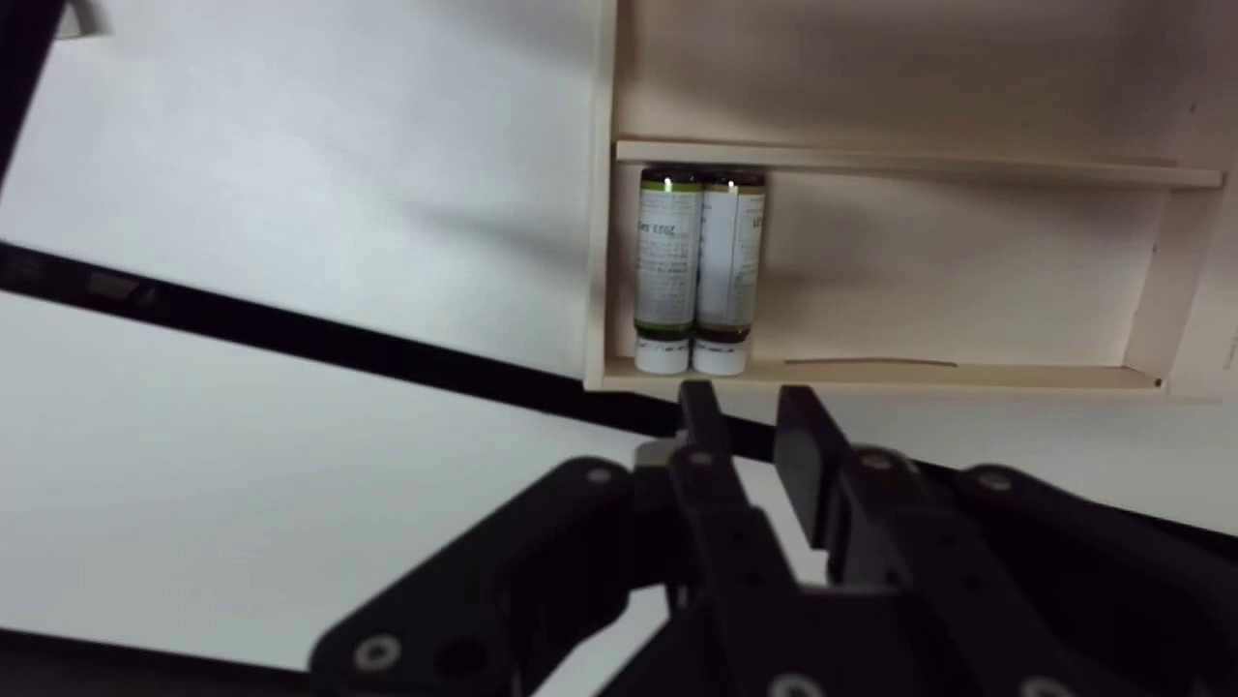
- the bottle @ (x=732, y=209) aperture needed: 23mm
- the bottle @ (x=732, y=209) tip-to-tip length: 81mm
